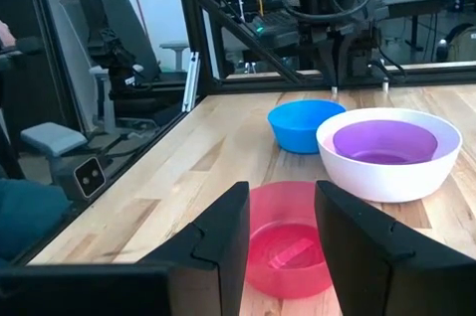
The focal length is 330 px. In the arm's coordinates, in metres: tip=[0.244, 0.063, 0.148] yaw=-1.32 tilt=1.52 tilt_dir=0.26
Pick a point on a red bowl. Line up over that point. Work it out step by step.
Red bowl: at (282, 241)
Spot straight below the gripper: below the picture
Gap right in the picture ≈ -0.002 m
Gap up in the picture ≈ 0.161 m
Picture right, in the arm's axes = (cos(yaw), sin(yaw)) = (cos(-1.32), sin(-1.32)) = (0.248, -0.969)
Picture up, in the arm's axes = (-sin(yaw), cos(yaw)) = (0.969, 0.248)
Move = gap right × picture right + gap up × picture up = -0.002 × (0.248, -0.969) + 0.161 × (0.969, 0.248) = (0.156, 0.042) m
Target = tip + move = (0.244, 0.063) + (0.156, 0.042) = (0.400, 0.105) m
Distance to move = √(0.156² + 0.042²) = 0.162 m
Lined up before moving (within 0.02 m)? 0.162 ≥ 0.02, so no
